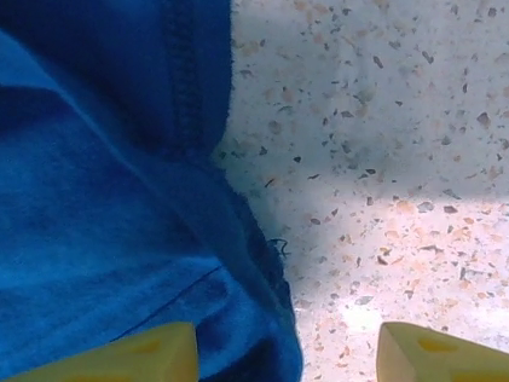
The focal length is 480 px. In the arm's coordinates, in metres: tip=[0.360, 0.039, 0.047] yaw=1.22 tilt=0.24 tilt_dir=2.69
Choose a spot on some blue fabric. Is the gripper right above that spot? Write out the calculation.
Blue fabric: at (67, 221)
Going straight down, the gripper lands at: (283, 277)
Error right in the image ≈ -0.046 m
Error up in the image ≈ 0.021 m
Image right, in the arm's axes = (cos(yaw), sin(yaw)) = (cos(1.22), sin(1.22)) = (0.344, 0.939)
Image up, in the arm's axes = (-sin(yaw), cos(yaw)) = (-0.939, 0.344)
Move = error right * image right + error up * image up = -0.046 * (0.344, 0.939) + 0.021 * (-0.939, 0.344) = (-0.036, -0.036) m
Goal = tip + move = (0.360, 0.039) + (-0.036, -0.036) = (0.324, 0.003) m
Length of the move = sqrt((-0.036)^2 + (-0.036)^2) = 0.051 m
Lined up (within 0.02 m)? 0.051 >= 0.02, so no
